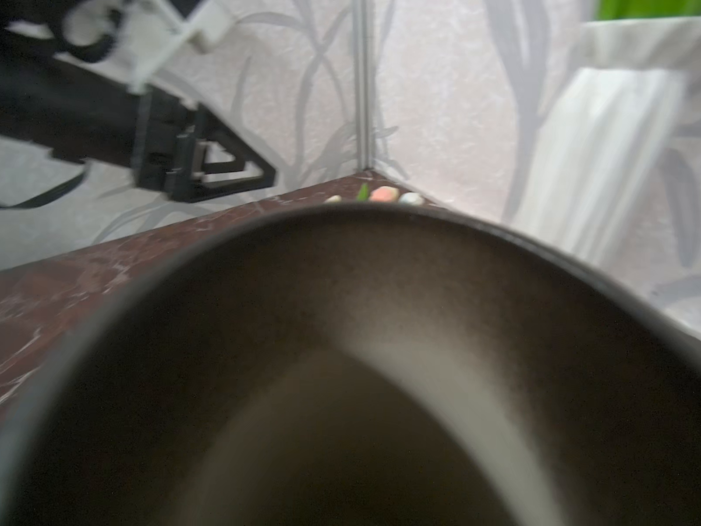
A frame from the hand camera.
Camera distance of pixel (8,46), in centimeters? 17.7 cm, roughly.
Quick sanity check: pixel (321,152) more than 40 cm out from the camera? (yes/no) yes
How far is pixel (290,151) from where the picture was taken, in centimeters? Roughly 66.5 cm from the viewpoint.
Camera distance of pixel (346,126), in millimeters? Its depth is about 704 mm.
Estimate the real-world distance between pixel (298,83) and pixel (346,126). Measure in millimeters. Close to 139 mm.
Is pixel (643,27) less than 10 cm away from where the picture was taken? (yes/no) no
